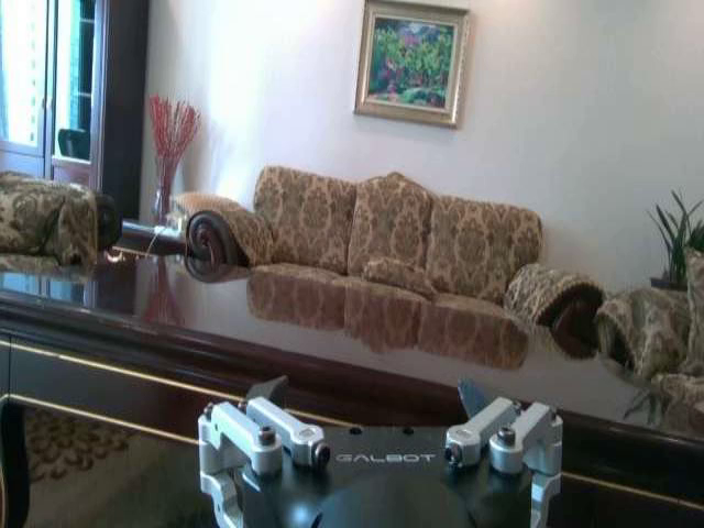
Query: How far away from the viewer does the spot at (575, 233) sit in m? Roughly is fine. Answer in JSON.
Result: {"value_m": 2.7}
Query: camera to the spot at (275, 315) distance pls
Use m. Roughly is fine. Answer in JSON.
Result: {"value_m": 1.0}
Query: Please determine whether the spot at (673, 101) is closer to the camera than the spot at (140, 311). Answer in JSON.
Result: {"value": false}
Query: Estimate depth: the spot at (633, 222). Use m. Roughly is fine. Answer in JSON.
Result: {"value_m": 2.6}
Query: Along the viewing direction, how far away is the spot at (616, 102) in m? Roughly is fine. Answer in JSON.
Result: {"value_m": 2.6}
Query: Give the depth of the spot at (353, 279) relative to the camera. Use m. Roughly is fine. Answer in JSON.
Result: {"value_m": 2.0}
